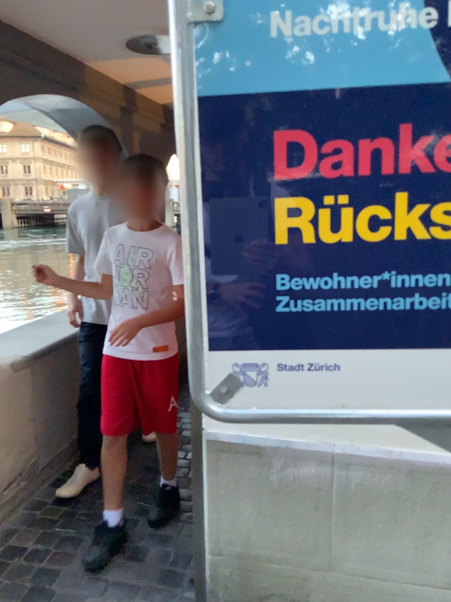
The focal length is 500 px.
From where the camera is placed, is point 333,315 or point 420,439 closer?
point 333,315

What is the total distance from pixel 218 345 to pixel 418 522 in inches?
37.1

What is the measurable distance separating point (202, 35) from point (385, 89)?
0.91ft

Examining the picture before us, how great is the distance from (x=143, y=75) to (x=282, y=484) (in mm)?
2541

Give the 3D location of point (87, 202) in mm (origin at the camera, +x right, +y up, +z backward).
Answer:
(-694, 464, -2502)

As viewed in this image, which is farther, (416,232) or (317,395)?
(317,395)

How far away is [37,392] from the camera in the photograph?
8.00 feet

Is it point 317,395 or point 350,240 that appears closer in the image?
point 350,240

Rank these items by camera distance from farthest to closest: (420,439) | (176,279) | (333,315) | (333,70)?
1. (176,279)
2. (420,439)
3. (333,315)
4. (333,70)

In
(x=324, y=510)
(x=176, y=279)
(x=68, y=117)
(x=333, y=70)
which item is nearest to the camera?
(x=333, y=70)

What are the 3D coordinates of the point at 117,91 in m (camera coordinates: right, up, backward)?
(-0.71, 1.34, -3.28)

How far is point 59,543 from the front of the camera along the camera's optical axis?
205 cm

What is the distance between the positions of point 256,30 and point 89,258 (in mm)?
1913

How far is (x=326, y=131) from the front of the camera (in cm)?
73

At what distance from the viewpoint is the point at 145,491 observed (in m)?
2.28

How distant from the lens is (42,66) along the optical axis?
8.09 feet

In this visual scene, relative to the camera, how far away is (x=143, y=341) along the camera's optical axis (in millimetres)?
1992

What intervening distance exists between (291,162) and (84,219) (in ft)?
6.40

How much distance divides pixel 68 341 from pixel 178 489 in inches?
40.3

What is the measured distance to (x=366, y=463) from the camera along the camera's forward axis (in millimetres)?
1359

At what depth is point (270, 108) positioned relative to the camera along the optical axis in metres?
0.73

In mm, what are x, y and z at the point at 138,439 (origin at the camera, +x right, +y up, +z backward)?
(-395, -667, -2279)

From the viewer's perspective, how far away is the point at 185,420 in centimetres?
162
